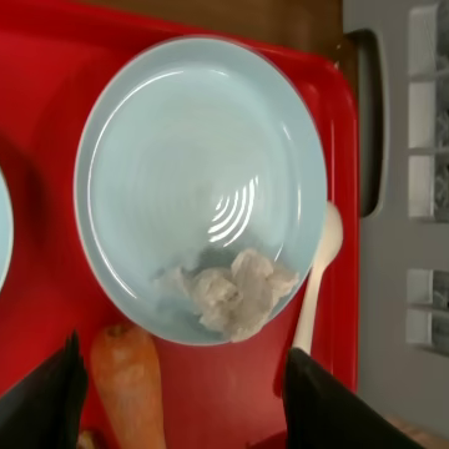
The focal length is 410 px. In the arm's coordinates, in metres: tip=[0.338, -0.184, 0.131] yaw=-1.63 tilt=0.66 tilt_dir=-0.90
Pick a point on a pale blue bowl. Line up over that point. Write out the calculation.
Pale blue bowl: at (201, 181)
Going straight down, the gripper lands at: (50, 278)
Offset right in the picture ≈ 0.095 m
Offset up in the picture ≈ 0.057 m
Picture right, in the arm's axes = (cos(yaw), sin(yaw)) = (cos(-1.63), sin(-1.63)) = (-0.059, -0.998)
Picture up, in the arm's axes = (-sin(yaw), cos(yaw)) = (0.998, -0.059)
Move = offset right * picture right + offset up * picture up = 0.095 * (-0.059, -0.998) + 0.057 * (0.998, -0.059) = (0.051, -0.098) m
Goal = tip + move = (0.338, -0.184) + (0.051, -0.098) = (0.389, -0.282) m
Length of the move = sqrt(0.051^2 + (-0.098)^2) = 0.110 m
Lined up before moving (within 0.02 m)? 0.110 >= 0.02, so no
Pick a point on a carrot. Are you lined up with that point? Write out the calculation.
Carrot: at (126, 373)
Going straight down, the gripper lands at: (50, 278)
Offset right in the picture ≈ 0.031 m
Offset up in the picture ≈ -0.045 m
Picture right, in the arm's axes = (cos(yaw), sin(yaw)) = (cos(-1.63), sin(-1.63)) = (-0.059, -0.998)
Picture up, in the arm's axes = (-sin(yaw), cos(yaw)) = (0.998, -0.059)
Move = offset right * picture right + offset up * picture up = 0.031 * (-0.059, -0.998) + (-0.045) * (0.998, -0.059) = (-0.047, -0.028) m
Goal = tip + move = (0.338, -0.184) + (-0.047, -0.028) = (0.291, -0.212) m
Length of the move = sqrt((-0.047)^2 + (-0.028)^2) = 0.055 m
Lined up (within 0.02 m)? 0.055 >= 0.02, so no
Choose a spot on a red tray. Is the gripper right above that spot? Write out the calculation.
Red tray: at (18, 60)
Going straight down, the gripper lands at: (50, 278)
Offset right in the picture ≈ -0.016 m
Offset up in the picture ≈ 0.114 m
Picture right, in the arm's axes = (cos(yaw), sin(yaw)) = (cos(-1.63), sin(-1.63)) = (-0.059, -0.998)
Picture up, in the arm's axes = (-sin(yaw), cos(yaw)) = (0.998, -0.059)
Move = offset right * picture right + offset up * picture up = -0.016 * (-0.059, -0.998) + 0.114 * (0.998, -0.059) = (0.115, 0.009) m
Goal = tip + move = (0.338, -0.184) + (0.115, 0.009) = (0.453, -0.175) m
Length of the move = sqrt(0.115^2 + 0.009^2) = 0.115 m
Lined up (within 0.02 m)? 0.115 >= 0.02, so no
